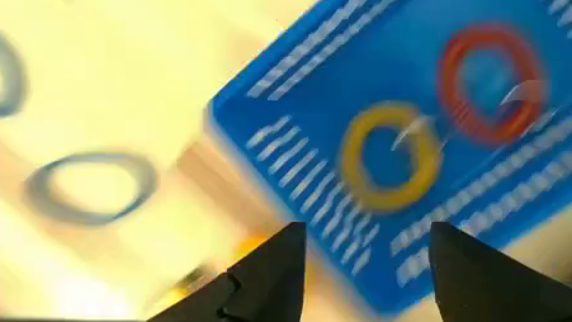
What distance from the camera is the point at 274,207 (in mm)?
226

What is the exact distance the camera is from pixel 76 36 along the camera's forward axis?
23.2cm

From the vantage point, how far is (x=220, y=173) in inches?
9.03

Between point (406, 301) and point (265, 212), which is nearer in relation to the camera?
point (406, 301)

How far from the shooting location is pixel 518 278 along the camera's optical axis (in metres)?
0.068

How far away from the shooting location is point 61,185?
253mm

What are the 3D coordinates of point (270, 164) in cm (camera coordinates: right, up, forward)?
(-0.6, -0.1, 17.1)

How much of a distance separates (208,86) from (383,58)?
3.60 inches

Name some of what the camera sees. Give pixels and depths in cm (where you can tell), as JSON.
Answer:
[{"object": "yellow band", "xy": [392, 156]}, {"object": "blue bin", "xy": [455, 128], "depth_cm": 19.3}, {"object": "red band", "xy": [490, 81]}]

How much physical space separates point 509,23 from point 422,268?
0.386 feet

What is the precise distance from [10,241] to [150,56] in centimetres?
15.0

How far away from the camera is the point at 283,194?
0.166m

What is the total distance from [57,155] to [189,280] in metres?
0.104

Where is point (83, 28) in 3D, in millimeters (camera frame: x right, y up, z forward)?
(-107, 70, 231)

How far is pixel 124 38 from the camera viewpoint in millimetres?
227

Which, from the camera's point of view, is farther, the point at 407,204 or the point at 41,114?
the point at 41,114

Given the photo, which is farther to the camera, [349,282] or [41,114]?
[41,114]

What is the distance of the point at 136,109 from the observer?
0.233 metres
